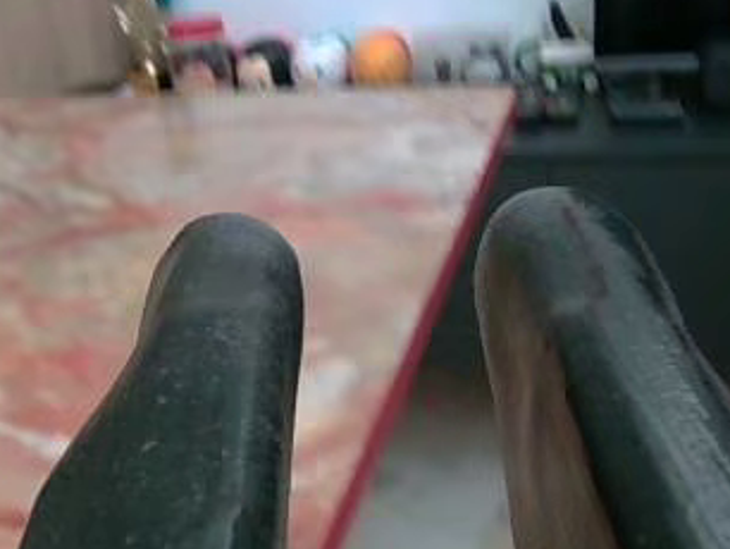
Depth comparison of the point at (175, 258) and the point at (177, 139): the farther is the point at (177, 139).
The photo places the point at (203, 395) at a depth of 69 millimetres.
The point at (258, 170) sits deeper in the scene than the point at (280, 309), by 685 millimetres.
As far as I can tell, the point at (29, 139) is 934 millimetres from the camera.
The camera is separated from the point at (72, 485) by 64 millimetres.
